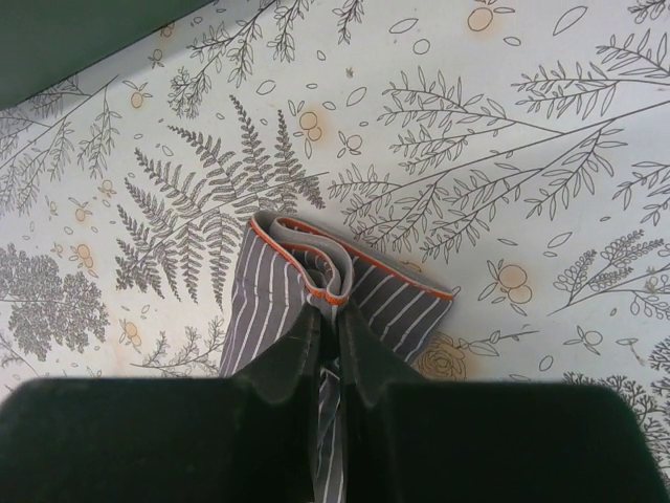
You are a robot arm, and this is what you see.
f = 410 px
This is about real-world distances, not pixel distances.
The Euclidean distance from pixel [321, 206] to pixel [352, 336] measures 95 mm.
From the lens, pixel [208, 253] is about 222 mm away.
From the look of it, pixel [363, 52] is 168 mm from the camera.
Pixel [321, 206] sits 190 mm from the camera.
The estimated distance from pixel [630, 156] to pixel [210, 90] is 180 mm.
Straight-line distance, pixel [363, 52] to pixel [385, 81]: 15 mm.
